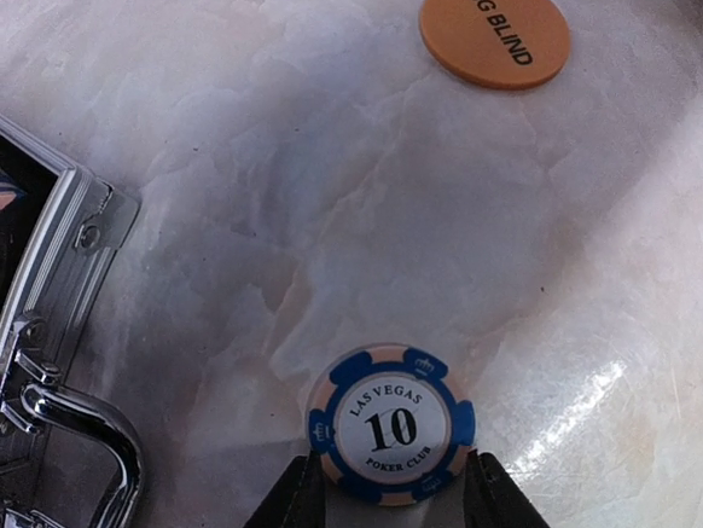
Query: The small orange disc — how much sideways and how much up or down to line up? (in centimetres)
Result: 3.1 cm right and 10.1 cm up
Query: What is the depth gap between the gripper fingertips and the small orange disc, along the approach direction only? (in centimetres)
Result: about 7.0 cm
